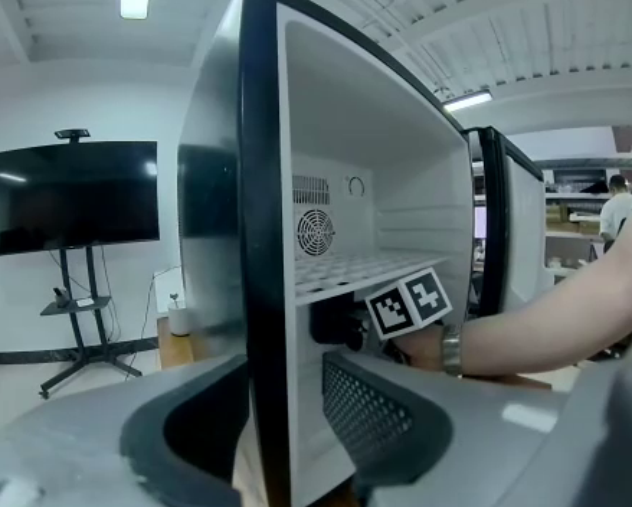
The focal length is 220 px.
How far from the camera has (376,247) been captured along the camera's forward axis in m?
0.486

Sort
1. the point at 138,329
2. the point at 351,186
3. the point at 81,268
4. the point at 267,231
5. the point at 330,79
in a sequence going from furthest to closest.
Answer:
the point at 138,329 > the point at 81,268 > the point at 351,186 > the point at 330,79 > the point at 267,231

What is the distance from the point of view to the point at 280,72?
9.4 centimetres

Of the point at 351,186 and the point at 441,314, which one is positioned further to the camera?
the point at 351,186

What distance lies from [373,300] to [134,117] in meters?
2.304

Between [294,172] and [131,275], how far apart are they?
1790 millimetres

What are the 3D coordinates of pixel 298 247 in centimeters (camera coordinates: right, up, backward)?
(-2.8, 1.1, -35.7)

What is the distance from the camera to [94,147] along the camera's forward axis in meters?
0.904

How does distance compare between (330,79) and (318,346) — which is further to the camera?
(318,346)

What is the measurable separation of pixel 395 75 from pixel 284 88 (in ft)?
0.461

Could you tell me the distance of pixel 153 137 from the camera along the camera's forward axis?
143.5 cm

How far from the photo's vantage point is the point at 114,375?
1.099m

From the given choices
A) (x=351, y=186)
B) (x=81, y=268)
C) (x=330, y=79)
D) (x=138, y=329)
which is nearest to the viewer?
(x=330, y=79)

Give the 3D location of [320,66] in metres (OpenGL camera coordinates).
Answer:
(0.009, 0.151, -0.144)

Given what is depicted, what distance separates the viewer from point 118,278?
130.2 centimetres

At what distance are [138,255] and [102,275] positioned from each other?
0.340 metres

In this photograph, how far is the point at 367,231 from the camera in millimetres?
477

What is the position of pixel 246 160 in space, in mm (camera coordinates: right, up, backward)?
(-30, 42, -89)

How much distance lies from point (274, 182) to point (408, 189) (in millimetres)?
388

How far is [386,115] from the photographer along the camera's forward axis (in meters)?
0.236

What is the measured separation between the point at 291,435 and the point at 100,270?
77.63 inches

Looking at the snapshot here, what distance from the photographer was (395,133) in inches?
11.26

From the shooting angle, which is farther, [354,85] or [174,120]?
[174,120]
